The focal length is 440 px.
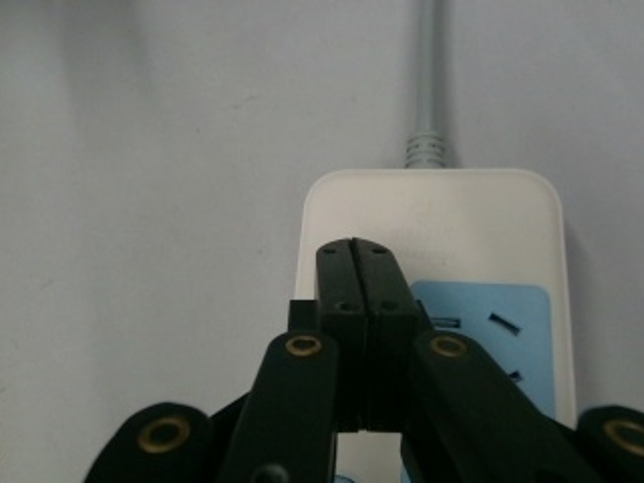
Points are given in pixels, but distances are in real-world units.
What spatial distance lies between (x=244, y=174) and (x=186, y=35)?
0.265ft

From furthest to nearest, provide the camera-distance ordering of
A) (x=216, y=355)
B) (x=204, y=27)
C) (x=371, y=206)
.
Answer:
(x=204, y=27)
(x=216, y=355)
(x=371, y=206)

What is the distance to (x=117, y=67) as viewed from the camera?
0.20 meters

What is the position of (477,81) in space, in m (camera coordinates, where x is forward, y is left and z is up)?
(0.164, -0.058, 0.059)

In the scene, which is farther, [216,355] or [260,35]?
[260,35]

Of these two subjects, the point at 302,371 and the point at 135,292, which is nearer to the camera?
the point at 302,371

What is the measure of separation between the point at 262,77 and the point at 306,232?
8.9 centimetres

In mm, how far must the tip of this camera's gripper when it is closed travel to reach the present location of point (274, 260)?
50

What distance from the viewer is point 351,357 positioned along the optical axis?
73mm

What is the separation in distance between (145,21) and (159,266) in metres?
0.12

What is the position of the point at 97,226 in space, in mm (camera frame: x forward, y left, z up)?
(177, 93, 6)

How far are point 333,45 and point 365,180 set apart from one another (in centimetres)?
8.2

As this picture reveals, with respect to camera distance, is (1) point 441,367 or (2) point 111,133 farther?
(2) point 111,133

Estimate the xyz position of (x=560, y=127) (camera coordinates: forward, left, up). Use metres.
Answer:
(0.153, -0.082, 0.039)

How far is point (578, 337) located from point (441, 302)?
51 mm

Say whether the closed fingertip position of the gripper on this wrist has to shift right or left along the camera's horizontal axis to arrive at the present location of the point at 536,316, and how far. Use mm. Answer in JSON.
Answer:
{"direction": "right", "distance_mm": 48}

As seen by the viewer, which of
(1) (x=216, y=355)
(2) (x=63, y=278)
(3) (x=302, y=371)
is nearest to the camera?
(3) (x=302, y=371)

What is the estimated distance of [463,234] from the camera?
0.12 meters

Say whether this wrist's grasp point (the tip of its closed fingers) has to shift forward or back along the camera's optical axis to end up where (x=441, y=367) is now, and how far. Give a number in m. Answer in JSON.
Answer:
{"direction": "back", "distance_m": 0.048}

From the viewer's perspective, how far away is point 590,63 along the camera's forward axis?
0.517ft

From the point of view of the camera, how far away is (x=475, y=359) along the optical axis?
0.07 metres

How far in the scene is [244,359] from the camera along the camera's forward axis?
149mm

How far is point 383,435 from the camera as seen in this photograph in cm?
10.2

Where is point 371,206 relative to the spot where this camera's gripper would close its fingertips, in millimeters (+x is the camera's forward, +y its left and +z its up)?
(13, -10, 17)

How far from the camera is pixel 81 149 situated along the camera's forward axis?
0.19 metres

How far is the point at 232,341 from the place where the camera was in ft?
0.50
